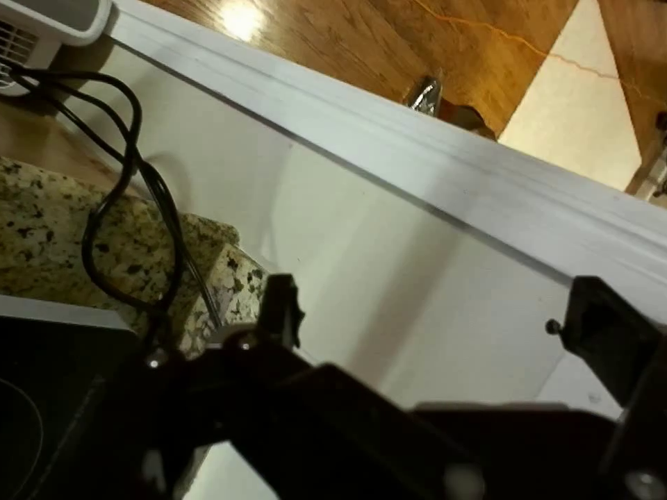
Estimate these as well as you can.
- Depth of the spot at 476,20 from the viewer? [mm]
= 2322
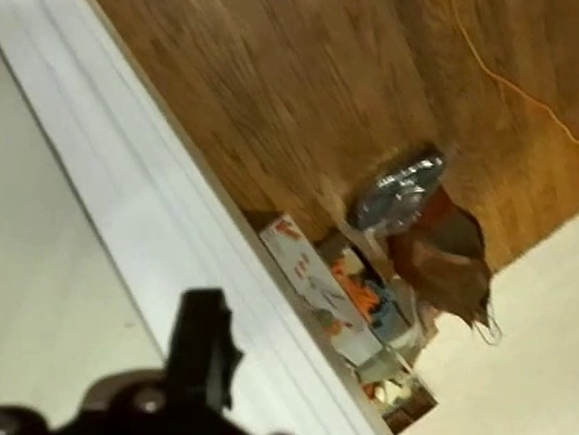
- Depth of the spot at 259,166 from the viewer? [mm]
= 2022
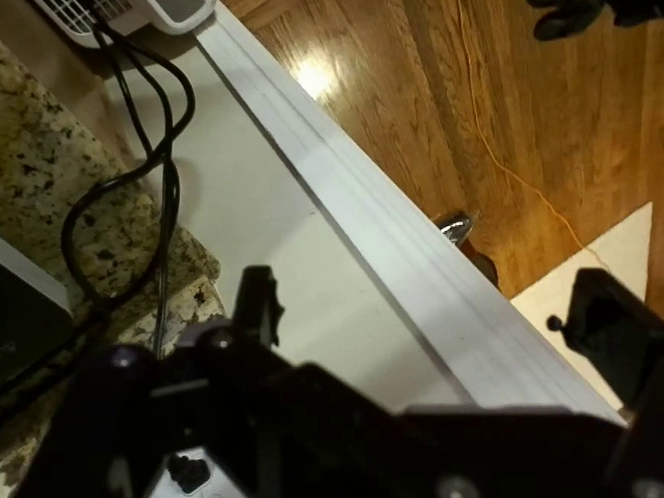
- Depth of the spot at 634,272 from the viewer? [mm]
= 3506
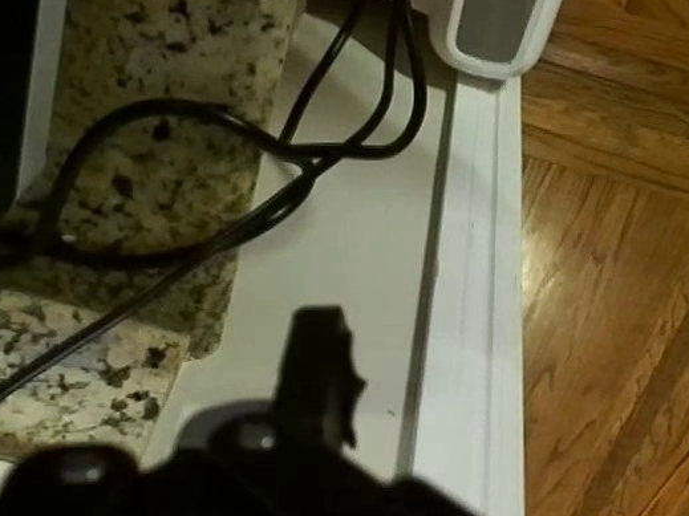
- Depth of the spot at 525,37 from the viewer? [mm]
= 953
